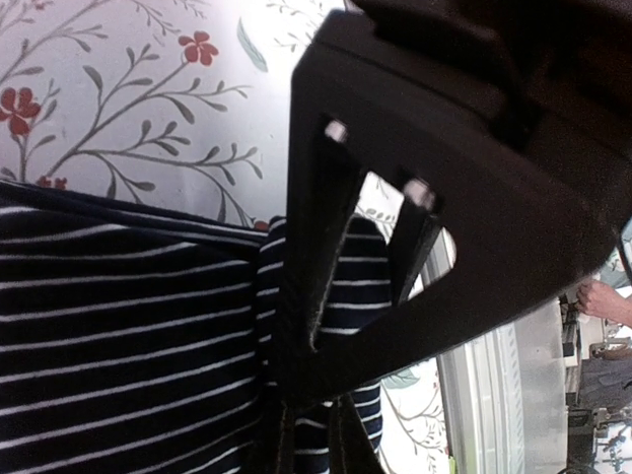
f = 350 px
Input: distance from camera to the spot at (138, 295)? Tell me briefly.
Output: 7.9cm or so.
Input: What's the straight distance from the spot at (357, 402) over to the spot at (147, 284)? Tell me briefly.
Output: 6.8cm or so.
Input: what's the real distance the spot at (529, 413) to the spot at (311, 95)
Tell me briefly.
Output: approx 42.0cm
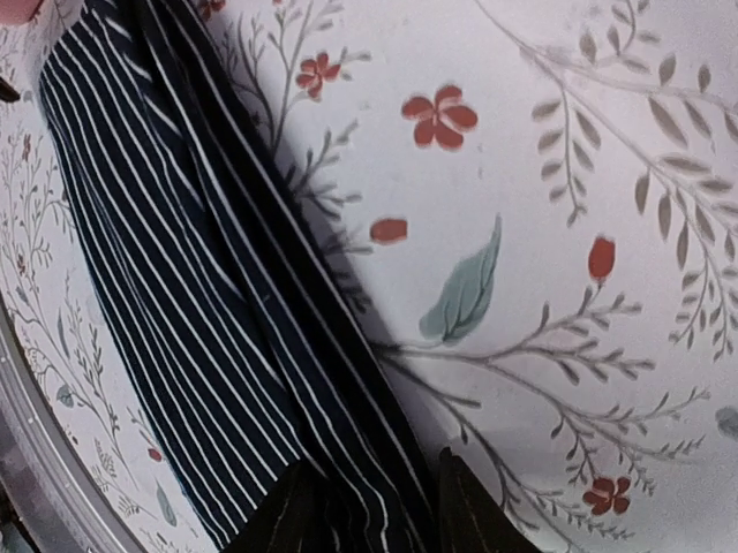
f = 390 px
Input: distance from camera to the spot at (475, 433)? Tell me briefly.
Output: 9.0cm or so.
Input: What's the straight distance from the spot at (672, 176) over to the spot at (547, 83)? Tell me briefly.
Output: 3.5cm or so.
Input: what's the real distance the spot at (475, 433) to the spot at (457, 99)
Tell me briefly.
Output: approx 8.0cm
